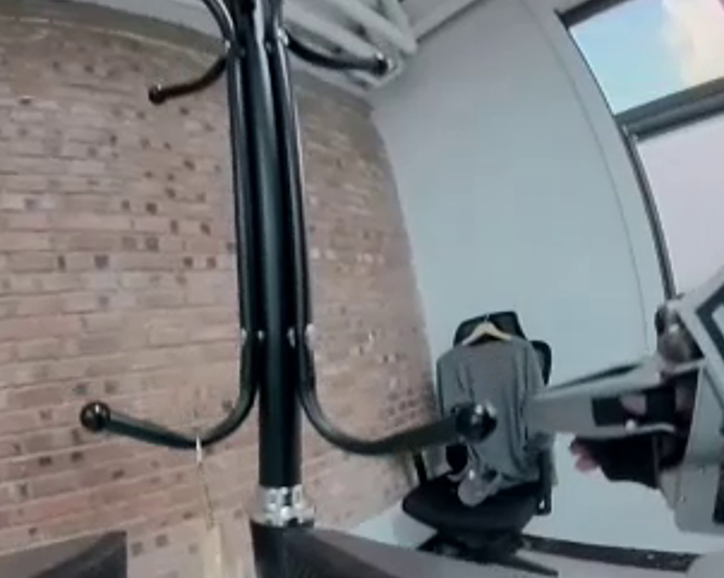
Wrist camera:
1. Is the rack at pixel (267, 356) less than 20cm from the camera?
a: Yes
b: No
b
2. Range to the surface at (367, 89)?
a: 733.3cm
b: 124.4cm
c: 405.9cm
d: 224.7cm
d
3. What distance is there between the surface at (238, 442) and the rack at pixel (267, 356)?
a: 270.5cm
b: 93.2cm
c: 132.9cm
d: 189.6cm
b
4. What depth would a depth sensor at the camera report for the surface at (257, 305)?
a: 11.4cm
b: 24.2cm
b
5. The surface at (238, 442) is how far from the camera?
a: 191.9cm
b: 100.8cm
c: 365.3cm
b
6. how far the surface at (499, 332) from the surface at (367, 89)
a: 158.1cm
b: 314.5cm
a
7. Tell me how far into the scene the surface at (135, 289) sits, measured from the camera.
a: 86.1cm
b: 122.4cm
a
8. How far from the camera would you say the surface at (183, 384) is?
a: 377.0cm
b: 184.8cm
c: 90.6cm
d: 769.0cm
c
